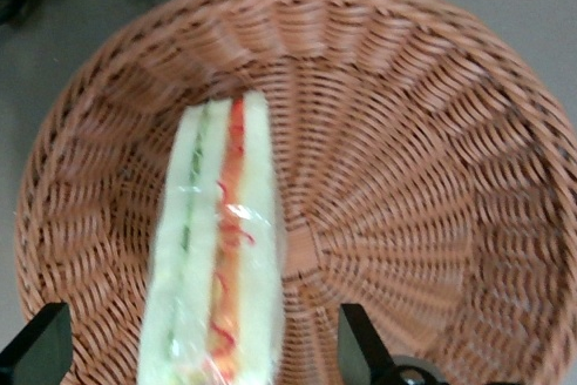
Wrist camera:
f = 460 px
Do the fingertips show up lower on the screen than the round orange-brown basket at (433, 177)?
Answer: Yes
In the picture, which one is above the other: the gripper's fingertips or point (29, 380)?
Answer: The gripper's fingertips
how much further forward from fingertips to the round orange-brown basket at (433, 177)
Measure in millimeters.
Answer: 97 mm
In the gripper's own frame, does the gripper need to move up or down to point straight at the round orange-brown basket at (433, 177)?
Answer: Up
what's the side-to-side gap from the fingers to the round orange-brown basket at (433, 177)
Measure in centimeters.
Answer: Right 12.0 cm
